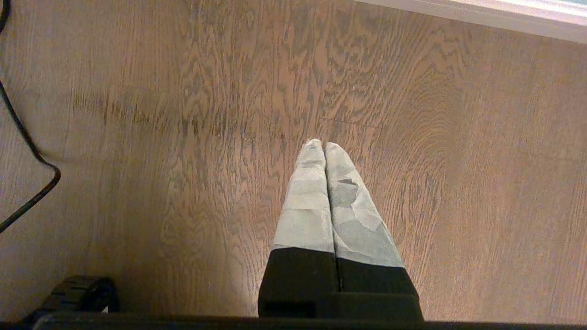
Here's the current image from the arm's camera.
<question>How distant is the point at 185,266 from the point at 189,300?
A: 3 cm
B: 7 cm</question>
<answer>B</answer>
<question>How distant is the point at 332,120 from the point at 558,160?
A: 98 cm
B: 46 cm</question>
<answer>B</answer>
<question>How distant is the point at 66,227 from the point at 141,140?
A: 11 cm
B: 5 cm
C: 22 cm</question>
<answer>C</answer>
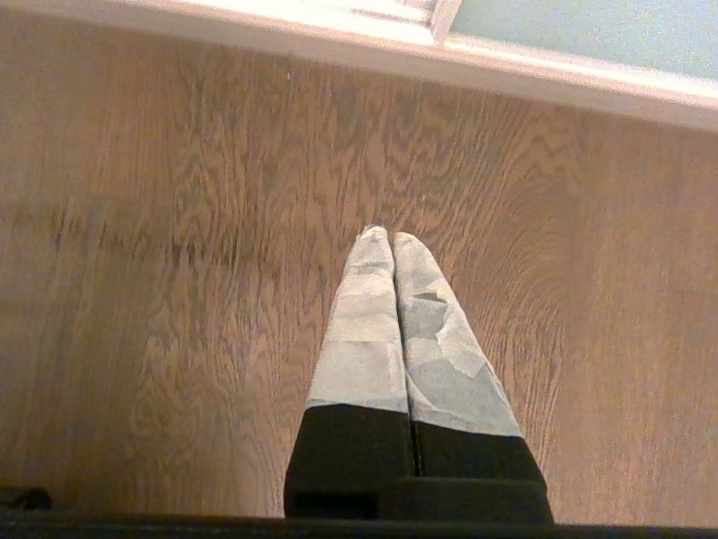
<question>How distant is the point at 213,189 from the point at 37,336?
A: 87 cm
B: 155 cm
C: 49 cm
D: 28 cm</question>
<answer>D</answer>
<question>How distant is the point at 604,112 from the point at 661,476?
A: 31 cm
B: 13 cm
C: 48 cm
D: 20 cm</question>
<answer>C</answer>
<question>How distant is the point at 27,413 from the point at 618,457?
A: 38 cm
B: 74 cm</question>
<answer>B</answer>
